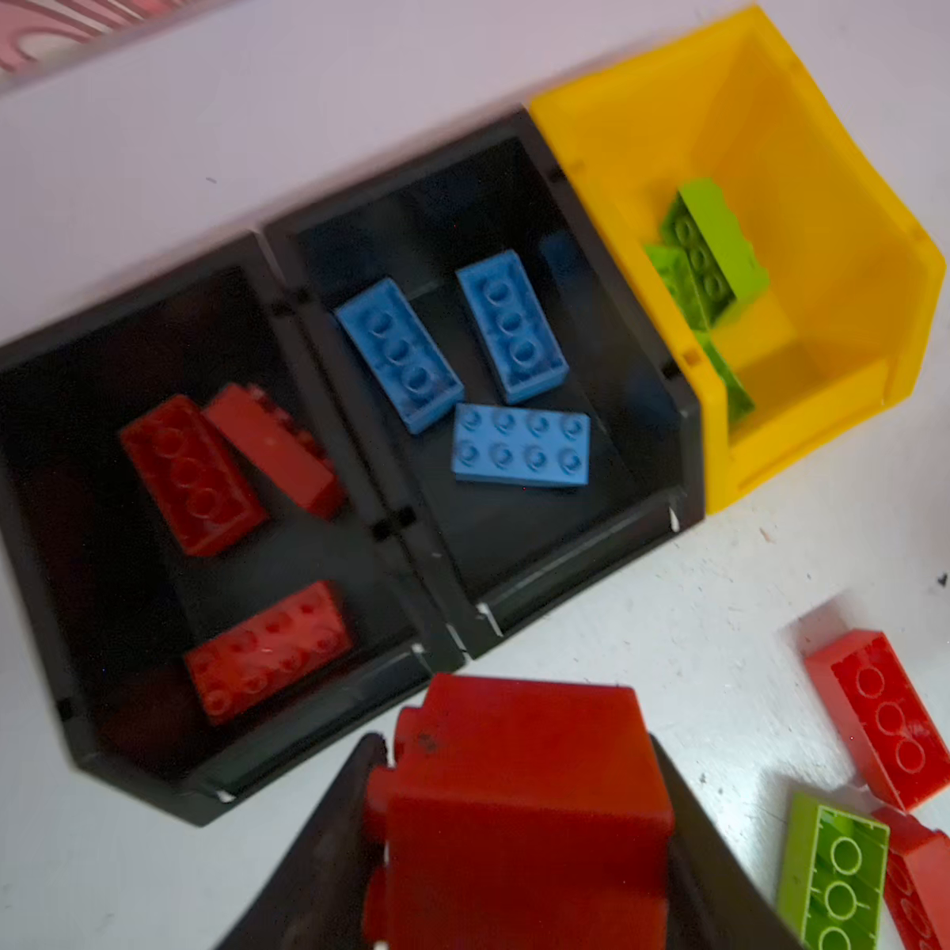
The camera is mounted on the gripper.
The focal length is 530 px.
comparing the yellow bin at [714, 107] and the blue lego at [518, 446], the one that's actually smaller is the blue lego.
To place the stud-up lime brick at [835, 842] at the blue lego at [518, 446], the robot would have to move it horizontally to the left in the image.
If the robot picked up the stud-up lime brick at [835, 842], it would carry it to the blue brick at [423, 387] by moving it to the left in the frame.
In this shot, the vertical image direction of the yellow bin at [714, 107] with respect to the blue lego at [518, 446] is up.
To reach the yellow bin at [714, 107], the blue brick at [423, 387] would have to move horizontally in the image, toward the right.
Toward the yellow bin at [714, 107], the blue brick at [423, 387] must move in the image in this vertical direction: up.
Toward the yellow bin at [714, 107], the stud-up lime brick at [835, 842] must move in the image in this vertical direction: up.
